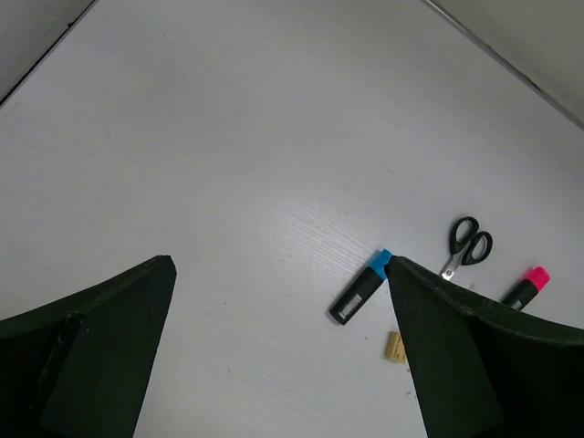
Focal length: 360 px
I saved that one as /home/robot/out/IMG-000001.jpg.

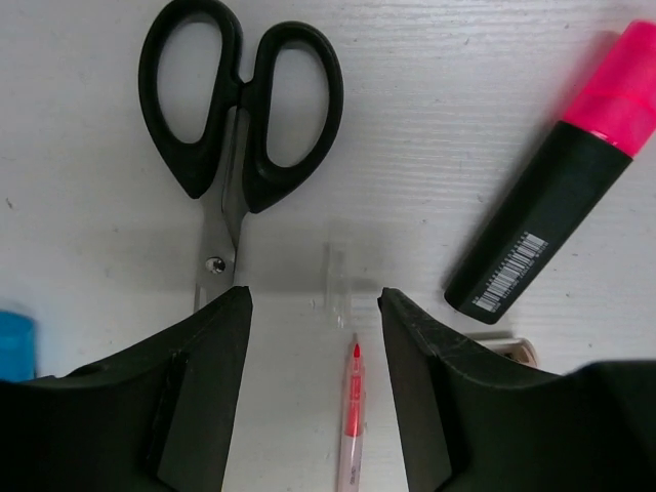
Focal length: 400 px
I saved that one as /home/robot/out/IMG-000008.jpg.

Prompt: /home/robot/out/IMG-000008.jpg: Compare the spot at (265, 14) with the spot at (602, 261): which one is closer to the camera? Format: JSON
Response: {"estimate": "spot at (265, 14)"}

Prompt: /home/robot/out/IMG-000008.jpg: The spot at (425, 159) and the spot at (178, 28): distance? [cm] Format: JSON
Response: {"estimate_cm": 9.0}

